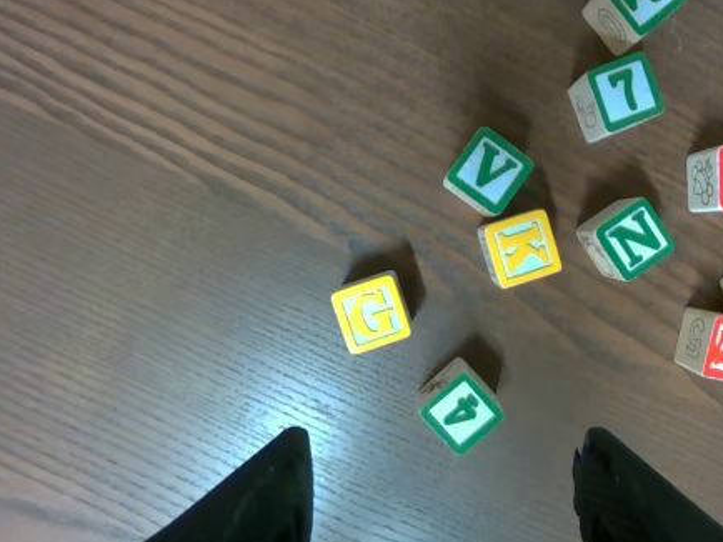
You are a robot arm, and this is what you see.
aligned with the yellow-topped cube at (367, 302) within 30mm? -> nope
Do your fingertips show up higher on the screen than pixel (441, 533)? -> yep
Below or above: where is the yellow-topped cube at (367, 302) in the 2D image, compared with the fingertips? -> above
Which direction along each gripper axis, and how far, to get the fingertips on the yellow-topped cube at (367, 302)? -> left 33mm, down 51mm, forward 145mm
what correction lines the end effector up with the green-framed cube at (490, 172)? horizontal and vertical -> right 23mm, up 3mm
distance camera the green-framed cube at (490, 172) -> ~246mm
